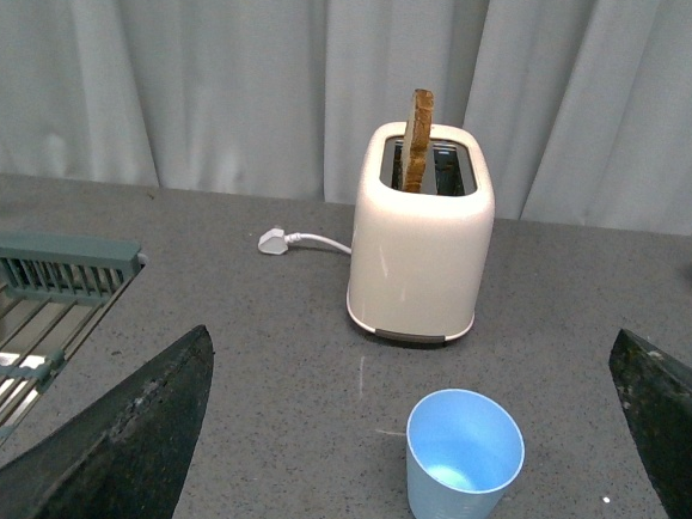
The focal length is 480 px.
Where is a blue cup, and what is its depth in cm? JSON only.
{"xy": [464, 440], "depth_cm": 36.5}
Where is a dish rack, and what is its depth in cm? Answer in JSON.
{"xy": [49, 285], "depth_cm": 62.6}
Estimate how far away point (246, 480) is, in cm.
36.9
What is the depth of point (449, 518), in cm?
31.7
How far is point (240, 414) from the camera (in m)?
0.417
